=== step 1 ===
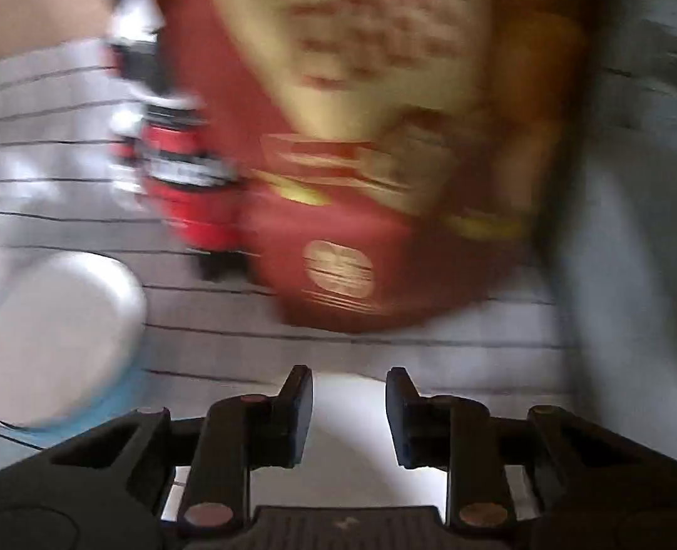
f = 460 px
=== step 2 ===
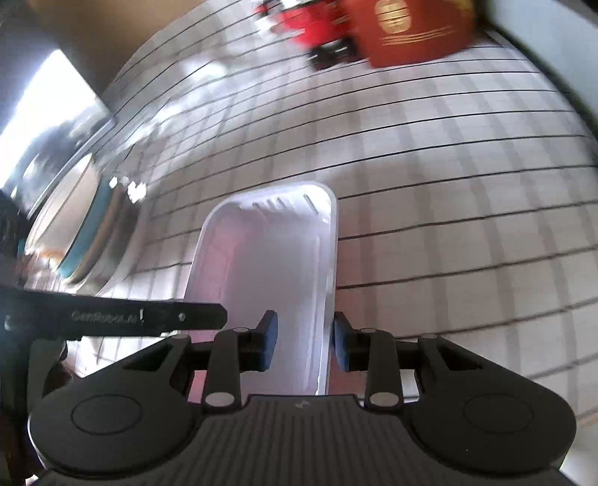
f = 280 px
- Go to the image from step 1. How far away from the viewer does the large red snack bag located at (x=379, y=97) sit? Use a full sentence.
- The large red snack bag located at (x=379, y=97) lies at roughly 0.190 m from the camera.
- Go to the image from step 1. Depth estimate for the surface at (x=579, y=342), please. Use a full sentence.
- Along the camera's viewing axis, the surface at (x=579, y=342) is 0.278 m out.
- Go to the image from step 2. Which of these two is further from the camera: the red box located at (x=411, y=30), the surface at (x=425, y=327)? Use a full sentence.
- Of the red box located at (x=411, y=30) and the surface at (x=425, y=327), the more remote from the camera is the red box located at (x=411, y=30).
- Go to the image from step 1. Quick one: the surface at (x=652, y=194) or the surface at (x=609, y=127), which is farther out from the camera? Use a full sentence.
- Ranking the surface at (x=609, y=127) and the surface at (x=652, y=194) by depth, the farther comes out as the surface at (x=609, y=127).
